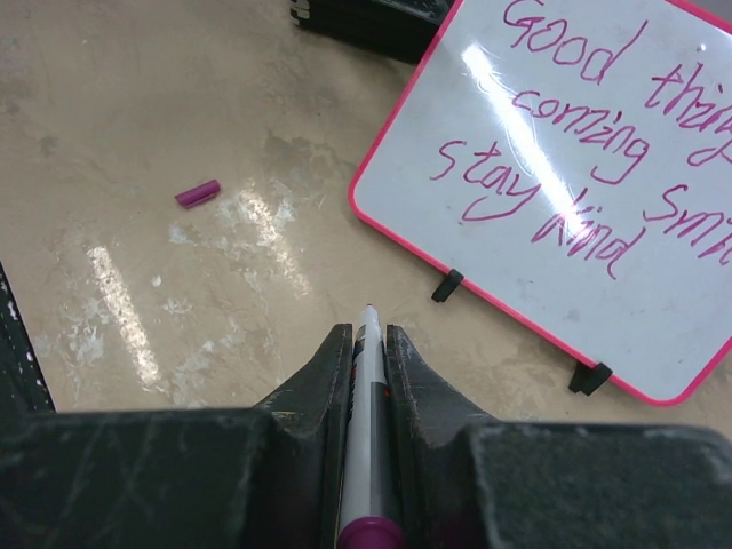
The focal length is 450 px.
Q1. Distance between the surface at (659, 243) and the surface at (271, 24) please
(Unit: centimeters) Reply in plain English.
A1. The surface at (659, 243) and the surface at (271, 24) are 47.3cm apart.

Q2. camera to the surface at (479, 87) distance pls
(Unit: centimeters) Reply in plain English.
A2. The z-distance from the camera to the surface at (479, 87) is 38.6cm.

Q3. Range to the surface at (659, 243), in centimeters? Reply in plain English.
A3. The distance from the camera to the surface at (659, 243) is 37.0cm.

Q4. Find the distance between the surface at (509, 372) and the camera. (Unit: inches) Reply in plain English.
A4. Looking through the camera, the surface at (509, 372) is about 16.2in away.

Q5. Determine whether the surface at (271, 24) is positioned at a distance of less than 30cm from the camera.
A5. no

